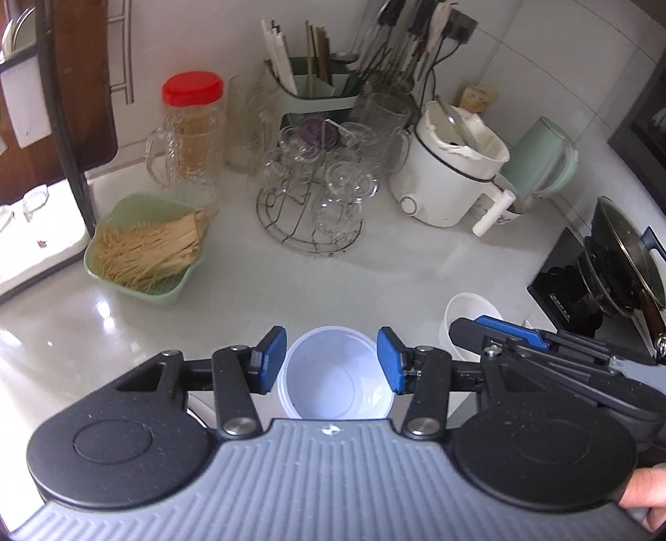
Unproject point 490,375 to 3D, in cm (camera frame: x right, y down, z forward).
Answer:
(4.7, 3.4, 8.0)

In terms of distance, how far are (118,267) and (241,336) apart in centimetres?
16.6

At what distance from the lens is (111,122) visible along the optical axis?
0.309 metres

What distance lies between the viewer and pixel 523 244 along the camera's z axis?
64.1cm

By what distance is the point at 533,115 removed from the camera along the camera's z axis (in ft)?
2.625

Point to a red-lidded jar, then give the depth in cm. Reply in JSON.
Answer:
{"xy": [194, 129], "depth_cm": 35.4}

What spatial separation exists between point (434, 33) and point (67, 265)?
0.712 metres

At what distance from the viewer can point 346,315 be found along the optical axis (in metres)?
0.405

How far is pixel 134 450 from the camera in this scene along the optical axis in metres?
0.045

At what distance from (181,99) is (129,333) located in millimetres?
306

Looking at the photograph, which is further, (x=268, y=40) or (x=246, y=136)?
(x=246, y=136)

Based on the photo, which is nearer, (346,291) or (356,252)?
(346,291)

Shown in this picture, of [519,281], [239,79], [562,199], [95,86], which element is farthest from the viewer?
[562,199]

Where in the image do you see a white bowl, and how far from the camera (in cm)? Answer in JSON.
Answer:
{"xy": [335, 383], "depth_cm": 34.7}

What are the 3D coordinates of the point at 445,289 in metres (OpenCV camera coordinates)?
(0.181, 0.045, 0.482)

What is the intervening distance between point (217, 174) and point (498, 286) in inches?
20.07

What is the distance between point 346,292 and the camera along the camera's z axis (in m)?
0.426

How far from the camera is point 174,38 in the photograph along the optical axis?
1.029ft

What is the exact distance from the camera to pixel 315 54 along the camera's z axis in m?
0.440

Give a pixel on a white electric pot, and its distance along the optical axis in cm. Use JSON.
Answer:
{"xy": [450, 167], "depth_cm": 45.6}

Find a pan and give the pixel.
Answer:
(616, 271)
